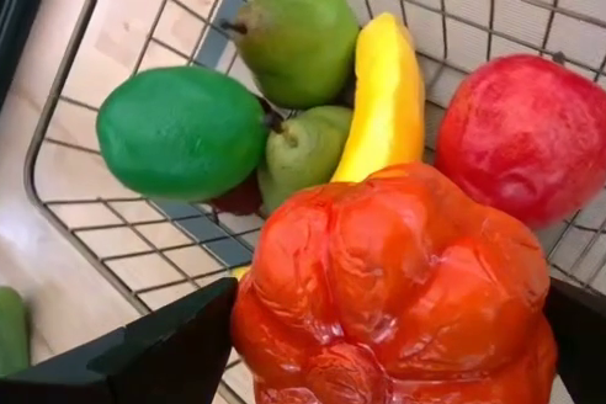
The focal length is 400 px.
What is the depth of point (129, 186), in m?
0.203
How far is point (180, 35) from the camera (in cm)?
34.8
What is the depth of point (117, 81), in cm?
37.8
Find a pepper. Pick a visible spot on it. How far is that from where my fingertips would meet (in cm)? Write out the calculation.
Where the fingertips would meet: at (384, 292), depth: about 10.9 cm
Pepper: at (399, 302), depth: about 7.9 cm
Ahead = object depth - fingertip depth = 7.9 - 10.9 = -3.0 cm
Right of the fingertips: about 0.0 cm
Down from the fingertips: about -0.3 cm
Straight-line distance = sqrt(ahead^2 + right^2 + down^2) = sqrt((-3.0)^2 + 0.0^2 + (-0.3)^2) = 3.0 cm
